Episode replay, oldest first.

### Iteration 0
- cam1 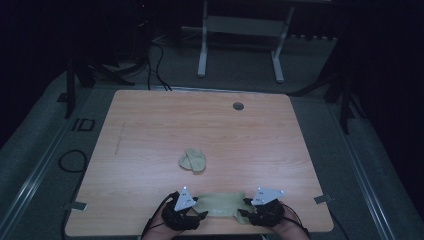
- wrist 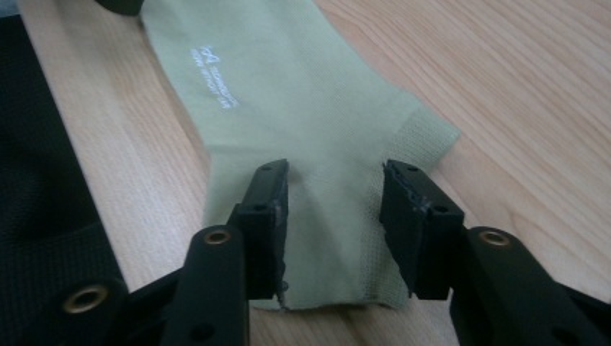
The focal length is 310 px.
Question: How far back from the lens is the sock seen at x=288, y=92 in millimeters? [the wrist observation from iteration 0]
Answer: 123 millimeters

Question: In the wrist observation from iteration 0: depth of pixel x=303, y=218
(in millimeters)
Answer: 94 millimeters


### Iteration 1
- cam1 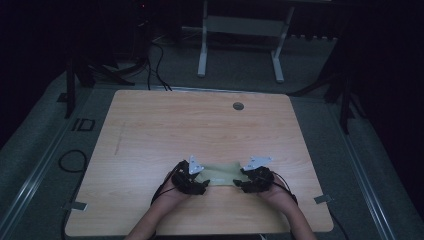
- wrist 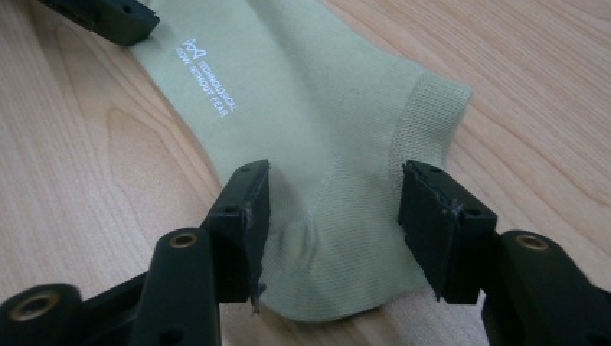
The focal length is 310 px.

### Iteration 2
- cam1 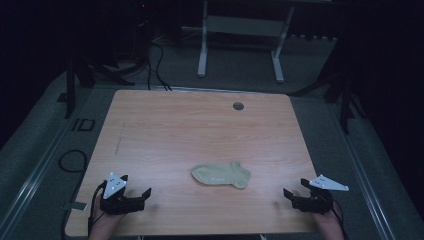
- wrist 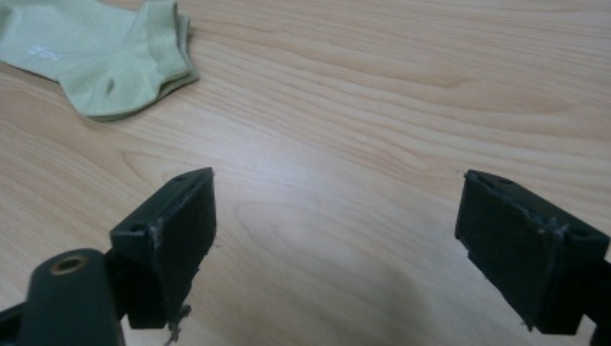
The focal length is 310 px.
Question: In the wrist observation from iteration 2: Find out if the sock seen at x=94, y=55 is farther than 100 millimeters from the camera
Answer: Yes

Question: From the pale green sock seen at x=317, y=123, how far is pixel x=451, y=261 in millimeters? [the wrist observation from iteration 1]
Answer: 61 millimeters

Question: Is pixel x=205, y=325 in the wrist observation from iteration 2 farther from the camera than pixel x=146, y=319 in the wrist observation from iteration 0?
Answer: Yes

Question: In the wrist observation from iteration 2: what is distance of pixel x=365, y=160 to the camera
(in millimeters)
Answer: 155 millimeters

